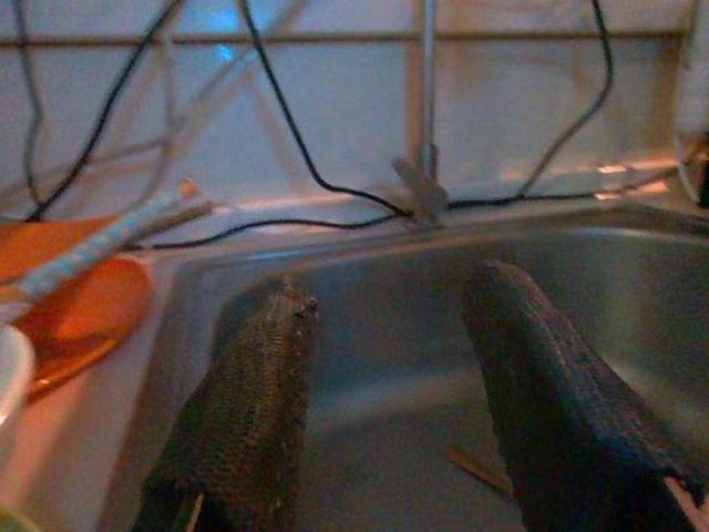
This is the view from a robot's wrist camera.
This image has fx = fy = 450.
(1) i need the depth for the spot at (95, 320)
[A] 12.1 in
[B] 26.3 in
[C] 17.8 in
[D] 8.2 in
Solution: A
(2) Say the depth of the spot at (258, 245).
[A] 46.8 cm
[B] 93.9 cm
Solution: A
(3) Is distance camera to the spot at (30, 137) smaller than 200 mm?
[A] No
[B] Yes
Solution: A
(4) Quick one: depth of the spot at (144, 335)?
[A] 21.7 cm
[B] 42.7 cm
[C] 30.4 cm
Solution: C
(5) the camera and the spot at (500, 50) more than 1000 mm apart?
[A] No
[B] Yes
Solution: A
